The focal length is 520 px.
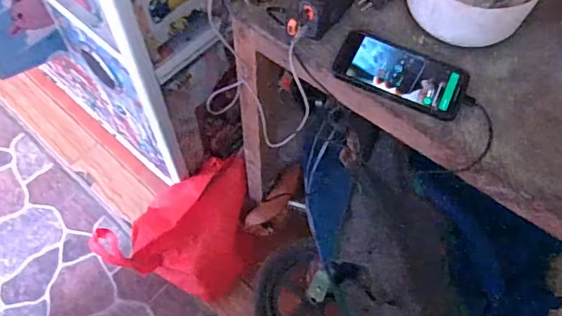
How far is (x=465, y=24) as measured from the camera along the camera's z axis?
1.990 ft

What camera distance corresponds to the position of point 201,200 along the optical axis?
1.265m

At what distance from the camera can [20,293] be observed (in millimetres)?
1396

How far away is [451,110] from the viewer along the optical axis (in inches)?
24.00

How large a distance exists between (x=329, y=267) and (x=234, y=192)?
0.314 m

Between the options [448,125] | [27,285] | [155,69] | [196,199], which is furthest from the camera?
[27,285]

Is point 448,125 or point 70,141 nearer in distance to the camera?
point 448,125

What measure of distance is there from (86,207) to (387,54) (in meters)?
1.100

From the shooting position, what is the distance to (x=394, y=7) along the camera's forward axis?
2.228 feet

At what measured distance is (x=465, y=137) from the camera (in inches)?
23.71

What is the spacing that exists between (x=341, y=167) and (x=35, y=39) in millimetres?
642

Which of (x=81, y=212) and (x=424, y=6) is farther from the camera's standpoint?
(x=81, y=212)

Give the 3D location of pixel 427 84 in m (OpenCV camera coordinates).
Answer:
(0.180, -0.090, 0.622)

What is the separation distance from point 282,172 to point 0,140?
3.124 ft

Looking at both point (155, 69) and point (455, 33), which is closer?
point (455, 33)

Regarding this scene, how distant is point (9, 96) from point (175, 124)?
0.777 metres

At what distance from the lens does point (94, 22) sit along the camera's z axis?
878mm

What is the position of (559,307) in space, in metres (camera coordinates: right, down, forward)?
(0.594, 0.317, 1.089)

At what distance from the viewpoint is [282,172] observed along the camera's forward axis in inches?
47.78

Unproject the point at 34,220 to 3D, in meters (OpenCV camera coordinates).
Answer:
(-0.685, 0.173, 1.480)

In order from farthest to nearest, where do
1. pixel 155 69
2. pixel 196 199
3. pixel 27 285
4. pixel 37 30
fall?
1. pixel 27 285
2. pixel 196 199
3. pixel 37 30
4. pixel 155 69

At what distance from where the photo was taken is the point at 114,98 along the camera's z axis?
1.096m

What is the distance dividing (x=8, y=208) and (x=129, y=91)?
0.743 meters
